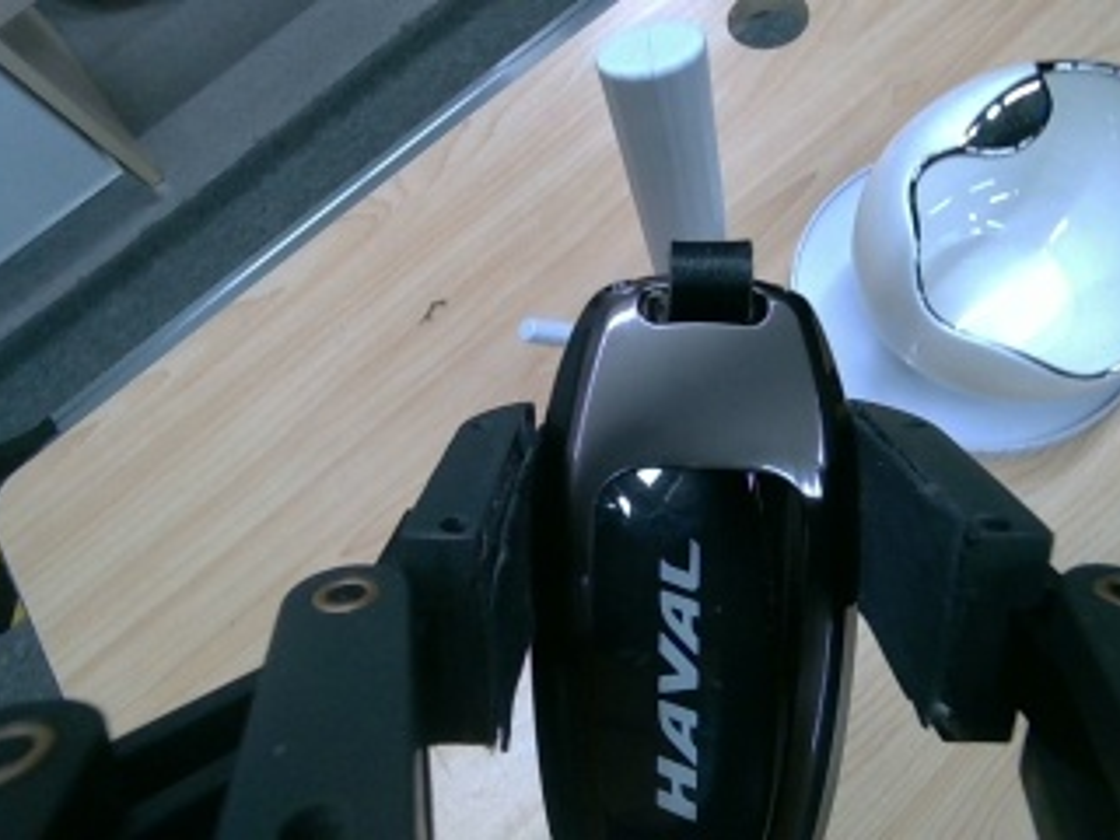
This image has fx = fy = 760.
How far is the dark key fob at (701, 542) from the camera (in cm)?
9.6
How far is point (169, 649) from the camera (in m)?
0.39
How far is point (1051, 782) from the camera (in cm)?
6.5
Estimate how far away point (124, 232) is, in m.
1.29
